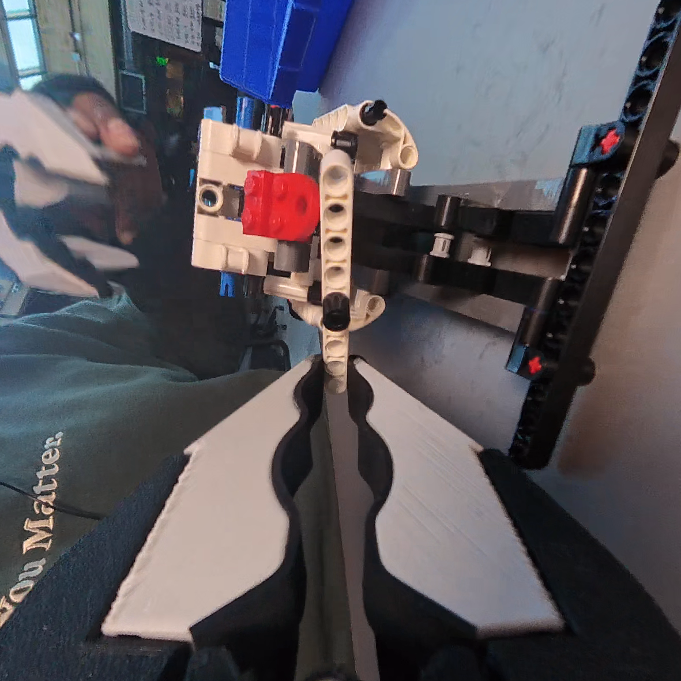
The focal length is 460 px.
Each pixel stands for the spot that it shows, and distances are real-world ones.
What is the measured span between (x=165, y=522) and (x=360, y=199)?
103 millimetres

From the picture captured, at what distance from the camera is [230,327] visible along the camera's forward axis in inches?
17.38

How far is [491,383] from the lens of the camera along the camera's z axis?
15.5cm

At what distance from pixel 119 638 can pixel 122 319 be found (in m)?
0.43

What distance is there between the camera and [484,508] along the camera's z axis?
7.9 cm

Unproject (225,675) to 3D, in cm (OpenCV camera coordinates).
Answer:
(-1.4, 4.2, 5.2)

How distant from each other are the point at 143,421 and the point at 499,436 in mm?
261

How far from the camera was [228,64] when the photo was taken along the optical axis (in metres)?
0.54

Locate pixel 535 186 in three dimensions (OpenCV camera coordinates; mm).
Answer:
(51, -39, 129)

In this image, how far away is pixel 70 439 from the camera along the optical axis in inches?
11.98

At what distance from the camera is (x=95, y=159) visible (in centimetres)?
19.8

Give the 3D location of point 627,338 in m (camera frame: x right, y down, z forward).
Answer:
(0.065, 0.001, 0.107)

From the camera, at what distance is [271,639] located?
67mm

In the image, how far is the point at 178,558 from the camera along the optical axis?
68mm

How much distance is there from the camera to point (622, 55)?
0.416ft

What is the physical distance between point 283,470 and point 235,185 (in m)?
0.09
